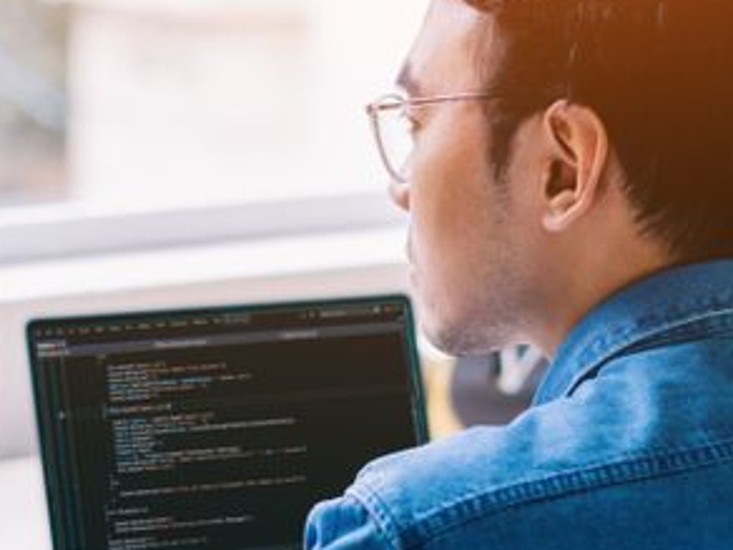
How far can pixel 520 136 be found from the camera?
1454mm

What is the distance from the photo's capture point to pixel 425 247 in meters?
1.55

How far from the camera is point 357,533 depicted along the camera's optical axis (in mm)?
1298

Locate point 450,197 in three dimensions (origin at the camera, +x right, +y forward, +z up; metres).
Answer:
(0.05, 1.51, 0.05)

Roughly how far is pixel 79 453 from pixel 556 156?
67cm

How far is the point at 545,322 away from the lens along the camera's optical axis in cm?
150

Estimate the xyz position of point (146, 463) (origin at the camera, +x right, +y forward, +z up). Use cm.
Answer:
(-19, 198, -16)

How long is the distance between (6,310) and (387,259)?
0.50 m

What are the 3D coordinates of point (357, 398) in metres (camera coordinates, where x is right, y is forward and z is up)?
(-0.01, 2.05, -0.11)

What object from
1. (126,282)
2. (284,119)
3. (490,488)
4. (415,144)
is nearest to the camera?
(490,488)

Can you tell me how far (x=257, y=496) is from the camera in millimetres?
2007

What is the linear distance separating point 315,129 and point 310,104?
4cm

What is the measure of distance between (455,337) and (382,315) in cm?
52

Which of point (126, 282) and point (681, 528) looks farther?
point (126, 282)

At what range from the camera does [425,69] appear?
5.00ft

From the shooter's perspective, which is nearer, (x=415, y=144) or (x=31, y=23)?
(x=415, y=144)

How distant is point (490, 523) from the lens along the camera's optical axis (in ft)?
4.18

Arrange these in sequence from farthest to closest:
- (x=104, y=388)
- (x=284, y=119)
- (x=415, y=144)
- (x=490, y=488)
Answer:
(x=284, y=119), (x=104, y=388), (x=415, y=144), (x=490, y=488)

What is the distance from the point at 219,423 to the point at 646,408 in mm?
714

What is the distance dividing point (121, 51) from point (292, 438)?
2.09 metres

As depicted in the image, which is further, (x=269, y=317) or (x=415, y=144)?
(x=269, y=317)

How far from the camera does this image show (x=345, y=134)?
3.15 meters

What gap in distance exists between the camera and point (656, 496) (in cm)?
130
